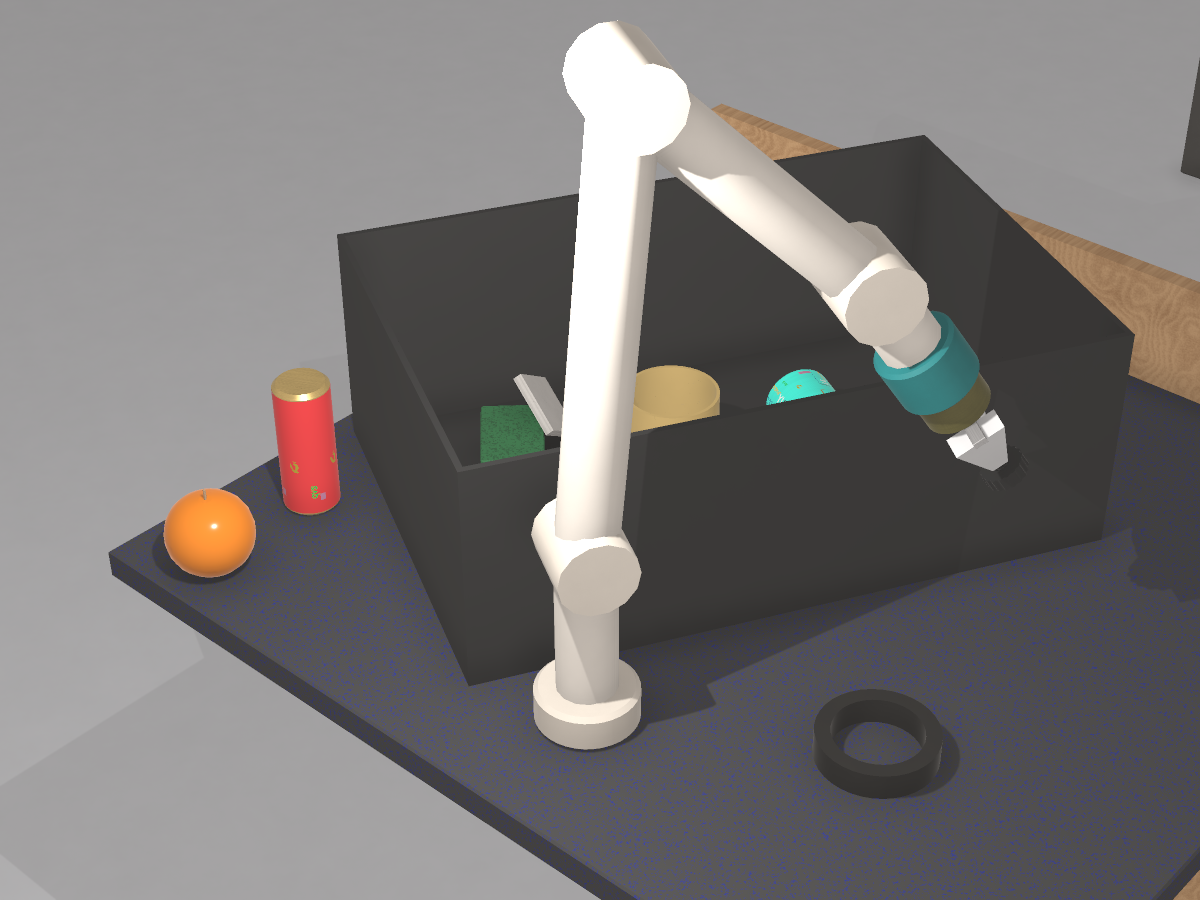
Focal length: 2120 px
(1) Please give distance of the spot at column 321, row 304 from the can near column 306, row 441. Give it in m. Leave out the unit.
Solution: 1.80
(2) Please give distance of the tile near column 542, row 402 from the spot at column 653, row 568. Give it in m. Leave out the unit.
Solution: 0.30
(3) Please give distance of the spot at column 886, row 342 from the spot at column 482, row 203. Give it in m. Leave out the unit.
Solution: 2.46
(4) Please give distance of the spot at column 936, row 203 from the spot at column 582, row 730. Give it in m. Leave out the unit.
Solution: 0.72
(5) distance camera the can near column 306, row 441
Give it in m. Leave out the unit.
Solution: 1.92
(6) Which of the two, the tile near column 542, row 402 or the spot at column 582, row 730, is further from the camera?
Solution: tile near column 542, row 402
(7) Depth of the spot at column 653, row 568 from the viewer (m)? Leave out the unit.
Solution: 1.77
(8) closer to camera: the spot at column 936, row 203 or the spot at column 886, row 342?
Solution: spot at column 886, row 342
